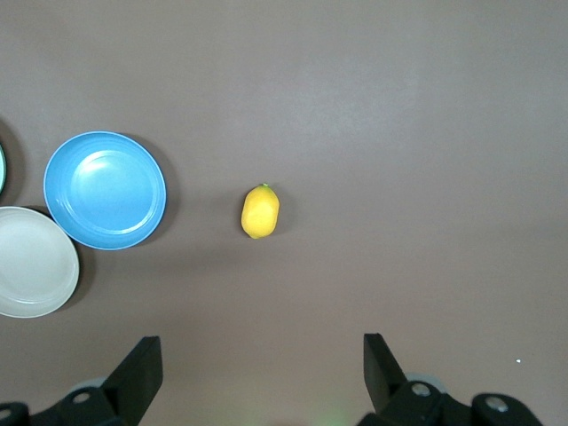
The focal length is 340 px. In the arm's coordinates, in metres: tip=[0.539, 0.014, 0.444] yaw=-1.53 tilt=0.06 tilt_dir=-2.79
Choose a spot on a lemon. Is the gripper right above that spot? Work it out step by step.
Lemon: at (260, 211)
Spot straight below the gripper: (271, 211)
Offset right in the picture ≈ -0.017 m
Offset up in the picture ≈ 0.000 m
Picture right, in the arm's axes = (cos(yaw), sin(yaw)) = (cos(-1.53), sin(-1.53)) = (0.041, -0.999)
Picture up, in the arm's axes = (-sin(yaw), cos(yaw)) = (0.999, 0.041)
Move = offset right × picture right + offset up × picture up = -0.017 × (0.041, -0.999) + 0.000 × (0.999, 0.041) = (-0.001, 0.017) m
New position = tip + move = (0.539, 0.014) + (-0.001, 0.017) = (0.538, 0.031) m
Length of the move = √((-0.001)² + 0.017²) = 0.017 m
Lined up (within 0.02 m)? 0.017 < 0.02, so yes
